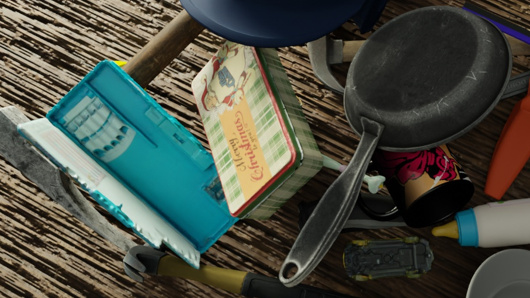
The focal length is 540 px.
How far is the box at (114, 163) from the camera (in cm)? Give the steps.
Edge pixels: (64, 96), (221, 236)
True size: about 22.1 cm
Apparent size = sqrt((221 - 64)^2 + (236 - 96)^2) = 210 px
Depth = focal length * true size / apparent size = 540 * 22.1 / 210 = 56.8 cm
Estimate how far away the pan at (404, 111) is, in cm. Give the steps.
Edge pixels: (278, 275), (512, 65)
True size: about 32.9 cm
Apparent size = sqrt((512 - 278)^2 + (275 - 65)^2) = 314 px
Depth = focal length * true size / apparent size = 540 * 32.9 / 314 = 56.6 cm
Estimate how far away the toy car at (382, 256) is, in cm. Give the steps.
Edge pixels: (342, 261), (433, 256)
True size: about 10.6 cm
Apparent size = sqrt((433 - 342)^2 + (261 - 256)^2) = 91 px
Depth = focal length * true size / apparent size = 540 * 10.6 / 91 = 62.9 cm
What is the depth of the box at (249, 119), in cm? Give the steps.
Edge pixels: (227, 41), (278, 209)
True size: about 19.5 cm
Apparent size = sqrt((278 - 227)^2 + (209 - 41)^2) = 176 px
Depth = focal length * true size / apparent size = 540 * 19.5 / 176 = 59.8 cm
